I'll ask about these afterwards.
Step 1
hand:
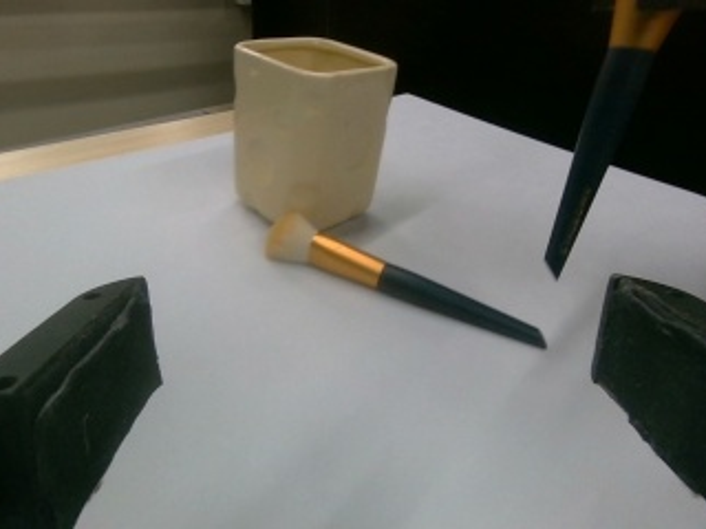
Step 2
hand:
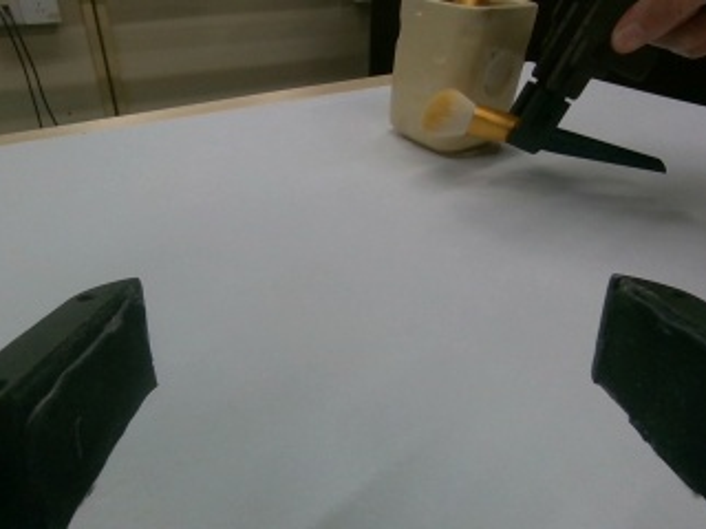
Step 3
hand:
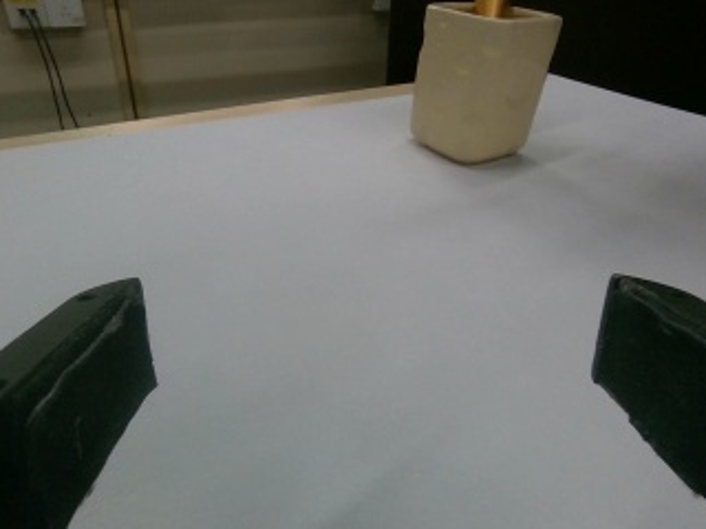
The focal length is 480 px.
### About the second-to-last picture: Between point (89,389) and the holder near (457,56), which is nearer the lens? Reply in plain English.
Of the holder near (457,56) and point (89,389), nearest the camera position is point (89,389).

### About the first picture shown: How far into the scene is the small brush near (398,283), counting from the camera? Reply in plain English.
The z-distance from the camera to the small brush near (398,283) is 279 mm.

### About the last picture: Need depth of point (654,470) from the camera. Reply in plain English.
From where the picture was taken, point (654,470) is about 179 mm away.

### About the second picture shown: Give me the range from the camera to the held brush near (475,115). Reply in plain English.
Measured from the camera, the held brush near (475,115) is 339 mm away.

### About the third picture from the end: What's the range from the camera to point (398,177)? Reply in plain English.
From the lens, point (398,177) is about 427 mm away.

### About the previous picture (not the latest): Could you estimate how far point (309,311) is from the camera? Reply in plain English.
The distance from the camera to point (309,311) is 229 mm.

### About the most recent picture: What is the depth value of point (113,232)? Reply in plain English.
The distance between the camera and point (113,232) comes out to 275 mm.

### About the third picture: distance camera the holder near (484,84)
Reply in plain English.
Relative to the camera, the holder near (484,84) sits at a depth of 357 mm.

